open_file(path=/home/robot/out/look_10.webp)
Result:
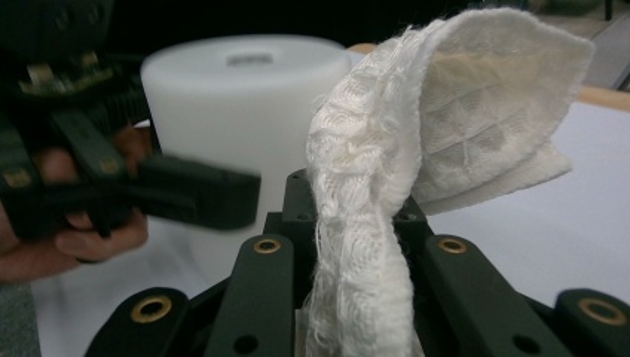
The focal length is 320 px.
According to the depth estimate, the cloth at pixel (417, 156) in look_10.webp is 79 millimetres from the camera.
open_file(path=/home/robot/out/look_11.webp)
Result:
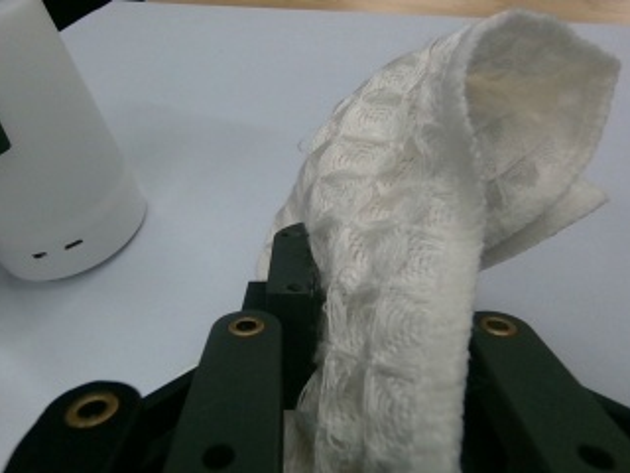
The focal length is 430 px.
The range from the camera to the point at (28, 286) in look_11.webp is 233 millimetres.
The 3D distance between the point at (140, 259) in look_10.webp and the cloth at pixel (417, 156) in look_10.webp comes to 243 millimetres.
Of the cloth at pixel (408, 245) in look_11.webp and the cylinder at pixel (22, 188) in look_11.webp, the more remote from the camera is the cylinder.
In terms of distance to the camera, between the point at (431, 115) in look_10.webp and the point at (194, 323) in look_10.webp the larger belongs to the point at (431, 115) in look_10.webp.
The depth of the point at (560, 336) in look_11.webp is 167 millimetres.
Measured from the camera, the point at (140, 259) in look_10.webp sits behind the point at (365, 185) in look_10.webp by 174 millimetres.
